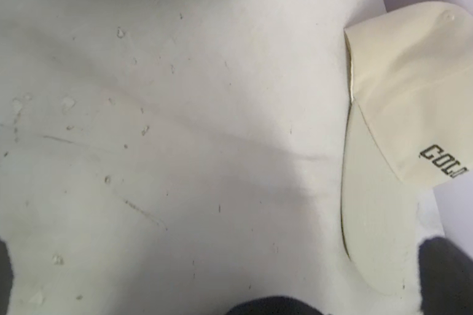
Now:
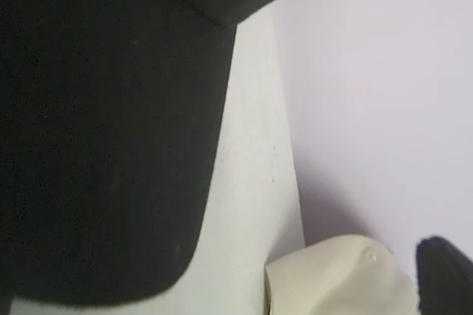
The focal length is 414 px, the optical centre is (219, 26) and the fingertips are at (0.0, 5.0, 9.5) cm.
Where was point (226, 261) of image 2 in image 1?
[303, 17]
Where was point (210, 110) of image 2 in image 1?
out of view
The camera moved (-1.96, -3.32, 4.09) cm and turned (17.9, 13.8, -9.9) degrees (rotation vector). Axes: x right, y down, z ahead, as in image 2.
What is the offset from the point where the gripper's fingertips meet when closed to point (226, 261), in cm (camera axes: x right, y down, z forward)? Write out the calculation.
Match in image 1: (303, 17)
Lens distortion: small, but non-square pixels can throw off triangulation
Depth ≈ 20.9 cm
Right of the camera ≈ 0.4 cm
Down from the camera ≈ 11.2 cm
Offset = (right, down, depth) - fingertips = (0.4, 11.2, 20.9) - (0.0, 5.0, 9.5) = (0.4, 6.2, 11.4) cm
Between the fingers? no
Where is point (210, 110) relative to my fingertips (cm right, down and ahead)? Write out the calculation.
Match in image 1: out of view, so can't triangulate
Depth ≈ 15.6 cm
Right of the camera ≈ -0.3 cm
Down from the camera ≈ 3.0 cm
Offset = (right, down, depth) - fingertips = (-0.3, 3.0, 15.6) - (0.0, 5.0, 9.5) = (-0.3, -2.0, 6.1) cm
Between the fingers? no
